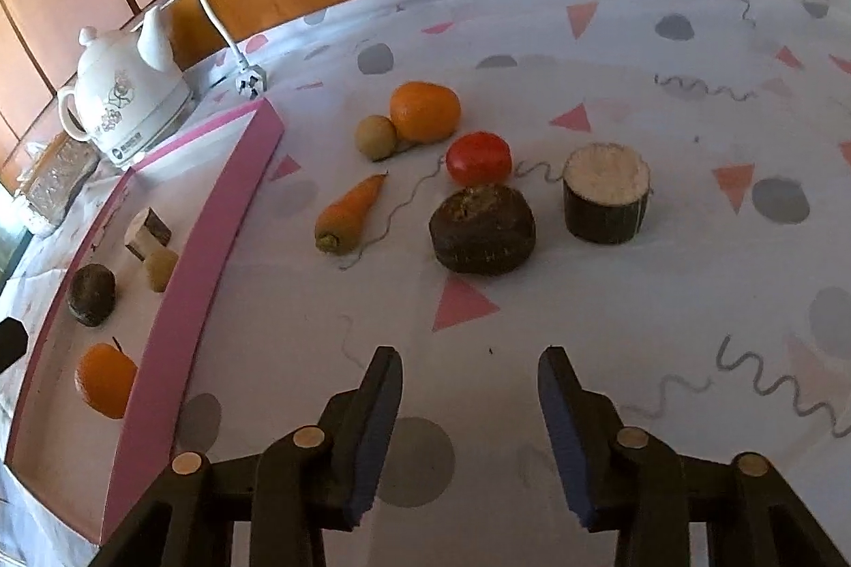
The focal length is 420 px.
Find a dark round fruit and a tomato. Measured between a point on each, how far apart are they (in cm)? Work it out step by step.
Dark round fruit: at (483, 229), depth ≈ 15.5 cm
Tomato: at (479, 159), depth ≈ 18.6 cm
Difference in the image plane ≈ 3.3 cm
Depth difference = 18.6 - 15.5 = 3.1 cm
Total distance = √(difference in the image plane² + depth difference²) = √(3.3² + 3.1²) = 4.5 cm
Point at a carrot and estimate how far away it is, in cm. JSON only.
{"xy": [339, 226], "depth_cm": 18.3}
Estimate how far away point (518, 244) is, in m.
0.154
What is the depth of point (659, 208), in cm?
16.6
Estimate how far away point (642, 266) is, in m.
0.150
